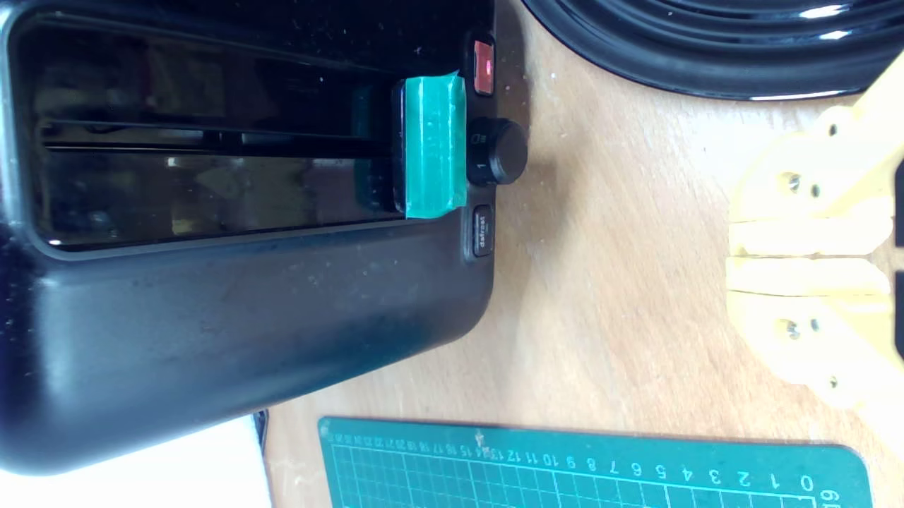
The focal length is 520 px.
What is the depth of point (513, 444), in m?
0.386
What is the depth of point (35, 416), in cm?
16.6
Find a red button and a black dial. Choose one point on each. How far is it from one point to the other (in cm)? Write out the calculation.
Red button: pixel (482, 48), depth ≈ 29.7 cm
Black dial: pixel (497, 138), depth ≈ 28.5 cm
Difference in the image plane ≈ 5.4 cm
Depth difference = 29.7 − 28.5 = 1.2 cm
Total distance = √(difference in the image plane² + depth difference²) = √(5.4² + 1.2²) = 5.5 cm
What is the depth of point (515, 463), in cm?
38.8
